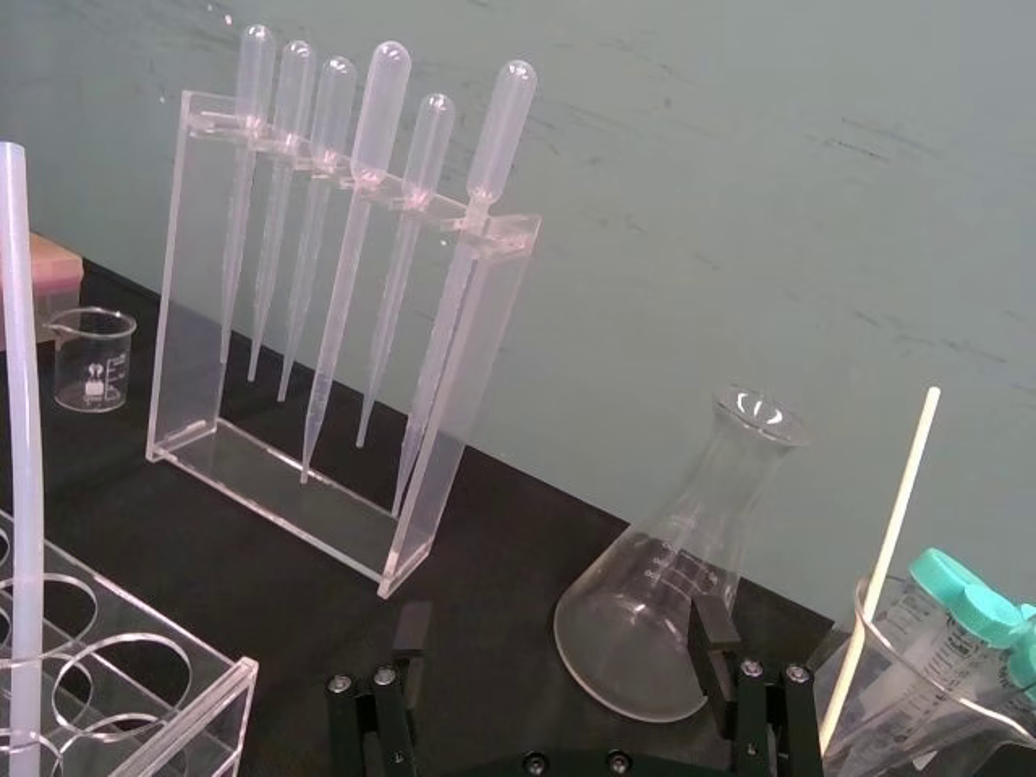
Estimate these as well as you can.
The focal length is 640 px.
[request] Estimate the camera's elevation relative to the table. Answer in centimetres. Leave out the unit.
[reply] 23
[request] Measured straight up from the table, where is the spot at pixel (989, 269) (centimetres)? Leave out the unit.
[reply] 22
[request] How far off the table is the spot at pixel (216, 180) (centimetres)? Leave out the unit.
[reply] 15
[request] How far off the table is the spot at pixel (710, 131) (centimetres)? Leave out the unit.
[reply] 25
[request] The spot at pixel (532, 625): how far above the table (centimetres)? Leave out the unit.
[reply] 0
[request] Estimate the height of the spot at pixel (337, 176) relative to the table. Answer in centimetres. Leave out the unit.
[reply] 18
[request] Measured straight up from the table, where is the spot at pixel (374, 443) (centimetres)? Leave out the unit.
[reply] 0
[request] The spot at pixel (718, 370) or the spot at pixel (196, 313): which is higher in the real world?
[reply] spot at pixel (196, 313)
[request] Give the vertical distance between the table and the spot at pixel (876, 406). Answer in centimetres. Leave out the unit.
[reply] 8
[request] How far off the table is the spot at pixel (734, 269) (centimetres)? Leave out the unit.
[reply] 15
